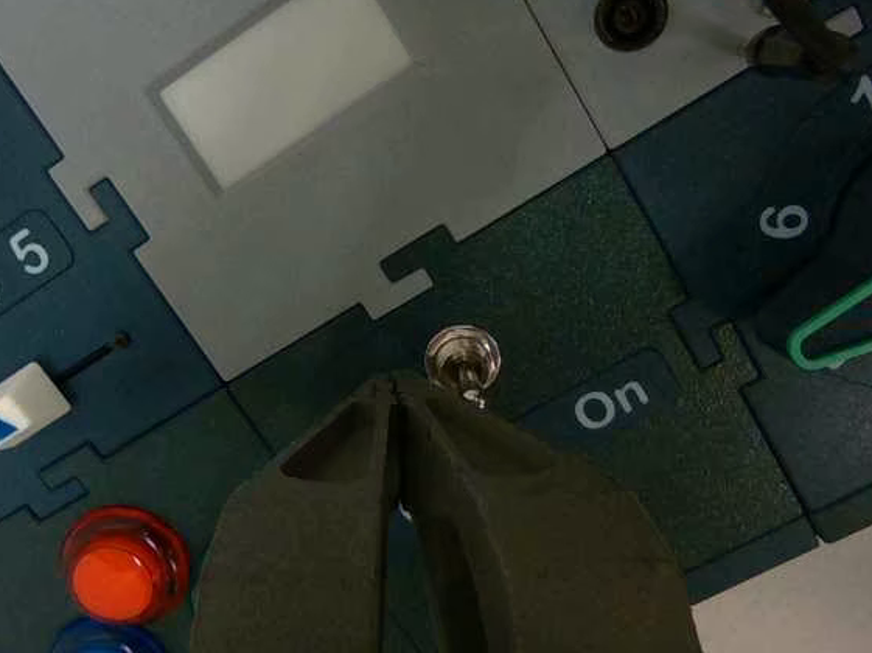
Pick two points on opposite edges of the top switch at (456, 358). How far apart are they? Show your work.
True span: about 1.8 cm
Endpoints: (426, 347), (498, 375)
Span in pixels = sqrt((498 - 426)^2 + (375 - 347)^2) = 77 px
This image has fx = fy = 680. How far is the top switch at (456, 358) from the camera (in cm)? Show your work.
Distance = focal length * true span / span in pixels = 680 * 1.8 / 77 = 15.9 cm
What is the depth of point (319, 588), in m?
0.07
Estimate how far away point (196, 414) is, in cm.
15.9
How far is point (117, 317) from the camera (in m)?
0.15
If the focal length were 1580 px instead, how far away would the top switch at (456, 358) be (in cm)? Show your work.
Distance = focal length * true span / span in pixels = 1580 * 1.8 / 77 = 36.9 cm
